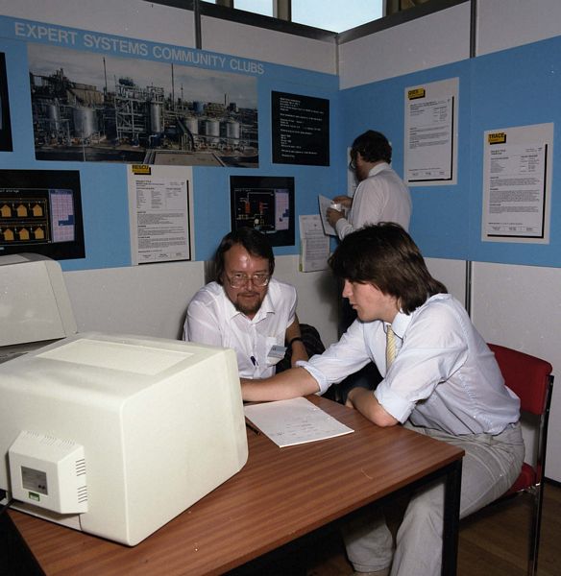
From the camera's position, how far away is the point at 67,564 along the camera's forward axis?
0.96m

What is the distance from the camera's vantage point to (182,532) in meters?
1.05

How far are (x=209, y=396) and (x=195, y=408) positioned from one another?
0.05 meters

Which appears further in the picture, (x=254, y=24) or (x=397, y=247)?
(x=254, y=24)

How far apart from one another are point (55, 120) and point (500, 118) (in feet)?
6.96

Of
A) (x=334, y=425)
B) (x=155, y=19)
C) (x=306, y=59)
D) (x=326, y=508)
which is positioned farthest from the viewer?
(x=306, y=59)

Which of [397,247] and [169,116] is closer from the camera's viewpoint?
[397,247]

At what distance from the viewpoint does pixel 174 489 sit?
104 centimetres

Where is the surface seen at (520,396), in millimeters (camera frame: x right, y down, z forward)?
(802, 365, 1890)

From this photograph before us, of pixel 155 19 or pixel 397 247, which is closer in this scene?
pixel 397 247

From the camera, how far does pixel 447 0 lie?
2.96 meters

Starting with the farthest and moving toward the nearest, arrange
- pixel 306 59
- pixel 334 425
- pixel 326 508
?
pixel 306 59, pixel 334 425, pixel 326 508

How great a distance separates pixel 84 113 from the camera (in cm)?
269

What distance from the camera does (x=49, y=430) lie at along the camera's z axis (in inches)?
39.7

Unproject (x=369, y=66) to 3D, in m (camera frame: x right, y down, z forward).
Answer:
(0.54, -1.35, 3.44)

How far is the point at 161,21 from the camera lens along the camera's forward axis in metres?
2.89

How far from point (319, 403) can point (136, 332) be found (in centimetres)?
150

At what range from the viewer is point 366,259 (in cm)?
165

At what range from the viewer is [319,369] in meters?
1.84

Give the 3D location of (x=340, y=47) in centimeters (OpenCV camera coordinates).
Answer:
(39, -155, 363)

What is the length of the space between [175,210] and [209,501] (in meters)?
2.09

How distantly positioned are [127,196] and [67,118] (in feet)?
1.47

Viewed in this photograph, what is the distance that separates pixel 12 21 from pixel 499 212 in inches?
94.9
